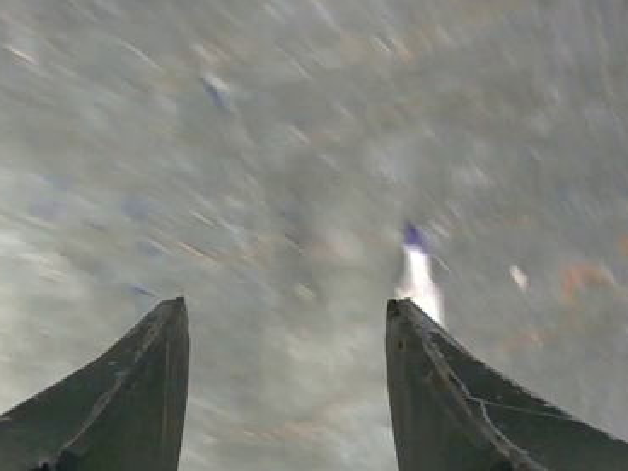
range to the spot at pixel (430, 70) - 23.5 cm
camera range to the spot at pixel (345, 197) - 23.7 cm
camera range to the spot at pixel (19, 104) - 22.0 cm
Euclidean distance the spot at pixel (430, 70) to the spot at pixel (345, 197) - 4.8 cm
true distance the spot at pixel (261, 17) to the spot at pixel (19, 104) - 7.8 cm
distance camera to the spot at pixel (193, 463) - 24.2 cm
the spot at pixel (328, 458) observed depth - 24.9 cm
